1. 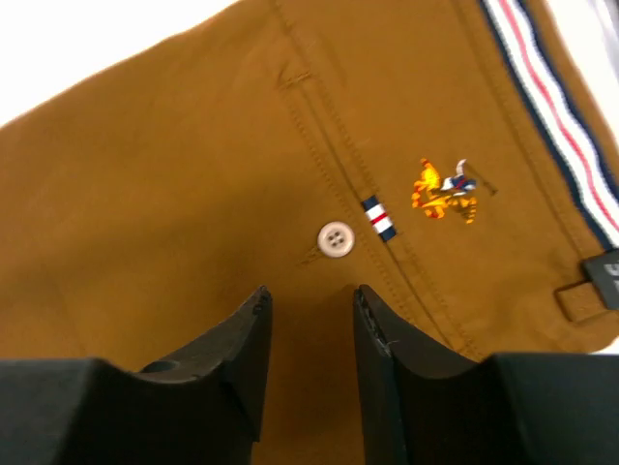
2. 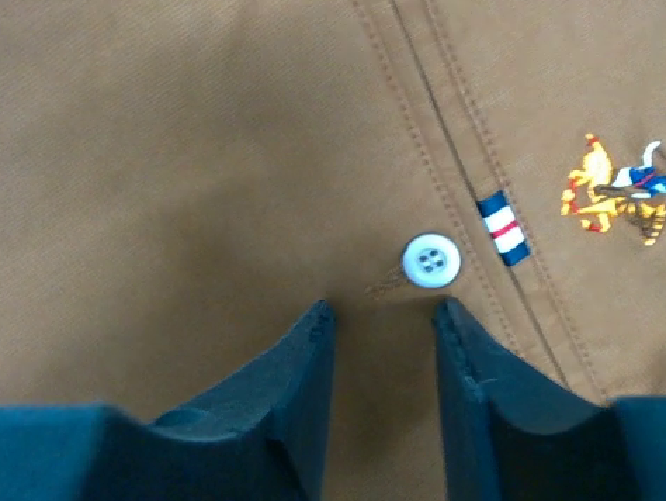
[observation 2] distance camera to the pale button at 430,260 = 13.5 centimetres.
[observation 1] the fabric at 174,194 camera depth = 15.5 centimetres.
